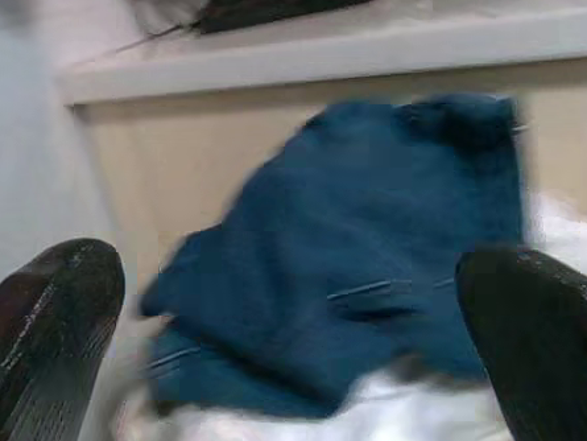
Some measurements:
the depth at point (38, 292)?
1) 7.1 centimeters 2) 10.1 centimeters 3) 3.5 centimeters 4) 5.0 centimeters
1
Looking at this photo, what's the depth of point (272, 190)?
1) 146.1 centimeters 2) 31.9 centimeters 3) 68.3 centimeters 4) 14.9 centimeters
2
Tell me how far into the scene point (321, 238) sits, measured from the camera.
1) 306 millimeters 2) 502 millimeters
1
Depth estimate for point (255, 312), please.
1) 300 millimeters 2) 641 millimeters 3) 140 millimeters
1
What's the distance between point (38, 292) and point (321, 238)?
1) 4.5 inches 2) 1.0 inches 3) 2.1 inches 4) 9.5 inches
4
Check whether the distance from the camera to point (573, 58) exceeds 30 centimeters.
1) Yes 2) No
1
